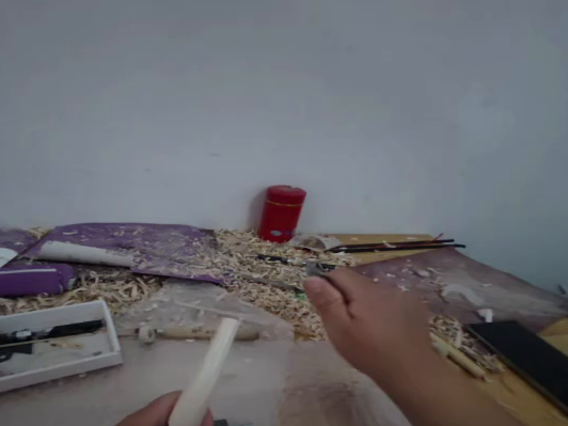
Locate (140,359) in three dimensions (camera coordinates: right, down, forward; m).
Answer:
(-0.139, 0.186, 0.280)

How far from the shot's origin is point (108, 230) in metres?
0.540

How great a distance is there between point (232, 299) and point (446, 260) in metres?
0.429

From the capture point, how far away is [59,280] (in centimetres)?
33.7

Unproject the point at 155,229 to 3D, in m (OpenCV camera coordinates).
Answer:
(-0.225, 0.037, 0.573)

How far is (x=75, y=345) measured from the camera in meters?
0.278

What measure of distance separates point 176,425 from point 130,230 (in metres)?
0.471

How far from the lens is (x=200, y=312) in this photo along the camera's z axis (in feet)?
1.199

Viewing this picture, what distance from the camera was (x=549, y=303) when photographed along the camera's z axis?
1.742 feet

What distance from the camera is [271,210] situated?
0.605 meters

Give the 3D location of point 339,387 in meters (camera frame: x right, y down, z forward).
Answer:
(0.054, 0.214, 0.280)

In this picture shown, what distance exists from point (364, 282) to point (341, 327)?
4.6 cm

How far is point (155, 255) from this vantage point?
1.524ft

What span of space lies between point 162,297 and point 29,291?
0.478ft

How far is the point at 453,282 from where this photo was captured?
55.2 centimetres

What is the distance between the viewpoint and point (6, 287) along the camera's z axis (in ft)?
1.050
